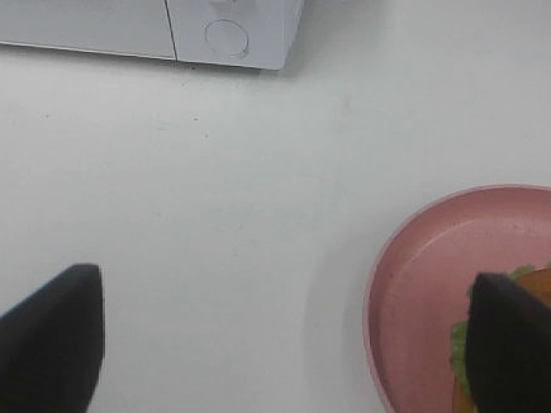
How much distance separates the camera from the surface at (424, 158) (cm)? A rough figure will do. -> 46 centimeters or so.
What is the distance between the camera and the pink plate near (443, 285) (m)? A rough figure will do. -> 0.38 meters from the camera.
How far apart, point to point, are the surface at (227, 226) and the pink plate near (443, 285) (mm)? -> It comes to 144 millimeters.
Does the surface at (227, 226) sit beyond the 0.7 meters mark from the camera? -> no
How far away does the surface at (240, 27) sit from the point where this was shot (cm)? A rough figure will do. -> 49 centimeters from the camera.
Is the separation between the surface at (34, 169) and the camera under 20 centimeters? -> no
